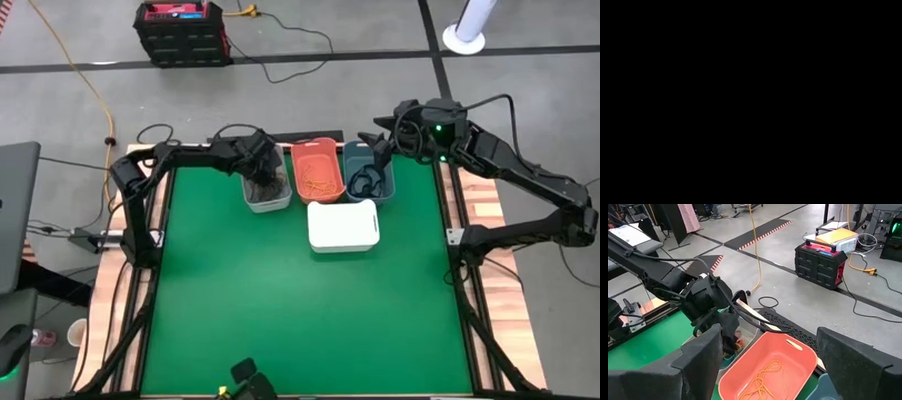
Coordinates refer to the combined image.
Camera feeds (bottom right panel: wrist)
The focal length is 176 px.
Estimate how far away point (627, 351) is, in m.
0.575
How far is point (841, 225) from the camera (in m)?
2.839
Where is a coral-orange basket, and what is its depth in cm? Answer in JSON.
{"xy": [766, 362], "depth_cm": 47.5}
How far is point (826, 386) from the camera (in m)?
0.364
